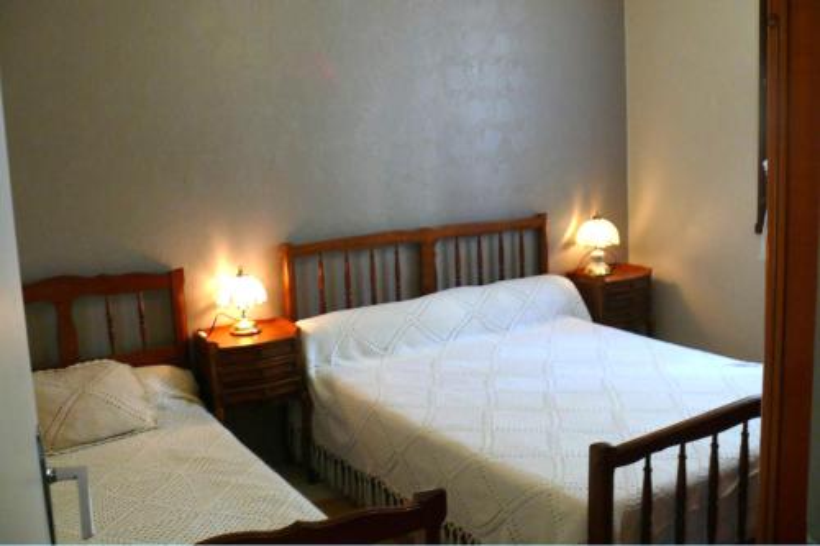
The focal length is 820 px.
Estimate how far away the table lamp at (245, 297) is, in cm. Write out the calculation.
Edges: (241, 267), (241, 335)
Real size: about 27.8 cm
Size in pixels = 335 - 267 = 68 px
Distance = focal length * real size / size in pixels = 820 * 27.8 / 68 = 335.2 cm
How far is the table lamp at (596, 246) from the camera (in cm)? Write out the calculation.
Edges: (597, 215), (597, 276)
Real size: about 31.2 cm
Size in pixels = 276 - 215 = 61 px
Distance = focal length * real size / size in pixels = 820 * 31.2 / 61 = 419.4 cm
